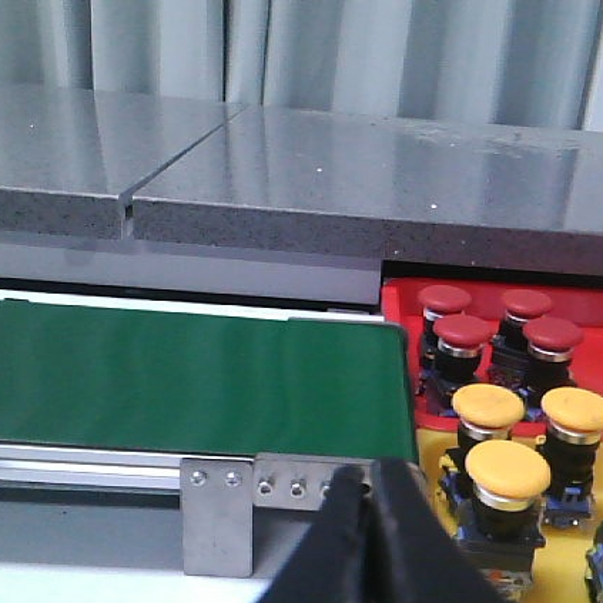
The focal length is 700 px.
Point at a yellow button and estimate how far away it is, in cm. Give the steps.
Location: (503, 466)
Opposite edges: (466, 469), (549, 469)
Apparent span = 549 - 466 = 83 px
Physical span ≈ 3.7 cm
Depth = focal length * physical span / apparent span = 700 * 3.7 / 83 = 31.2 cm
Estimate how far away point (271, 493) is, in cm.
32.1
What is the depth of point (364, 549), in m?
0.086
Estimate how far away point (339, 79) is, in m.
1.207
